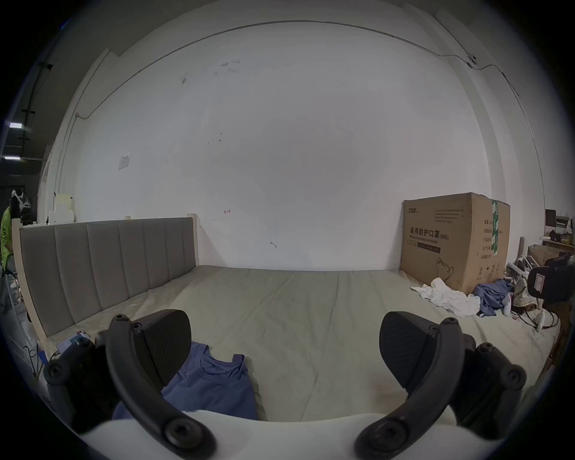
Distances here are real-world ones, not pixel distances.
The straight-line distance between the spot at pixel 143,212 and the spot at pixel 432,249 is 221.7 centimetres.
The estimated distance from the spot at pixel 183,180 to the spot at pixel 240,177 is 50.5 centimetres.
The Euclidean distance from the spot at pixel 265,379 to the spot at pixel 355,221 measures 101.7 centimetres.
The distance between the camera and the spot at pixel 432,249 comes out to 71.5 centimetres.
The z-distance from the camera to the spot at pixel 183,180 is 115.3 centimetres.
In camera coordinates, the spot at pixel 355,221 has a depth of 107.7 centimetres.
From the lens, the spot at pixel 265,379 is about 27.7 centimetres away.
